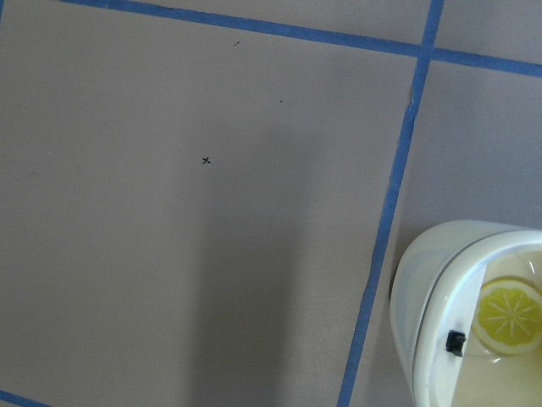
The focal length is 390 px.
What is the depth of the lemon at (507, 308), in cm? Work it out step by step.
Physical span ≈ 6.3 cm
Endpoints: (507, 278), (507, 354)
Span in pixels = 354 − 278 = 76 px
Distance from the camera = focal length × physical span ÷ span in pixels = 390 × 6.3 ÷ 76 = 32.3 cm
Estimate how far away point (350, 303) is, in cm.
34.2
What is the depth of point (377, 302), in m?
0.34
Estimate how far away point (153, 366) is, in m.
0.37
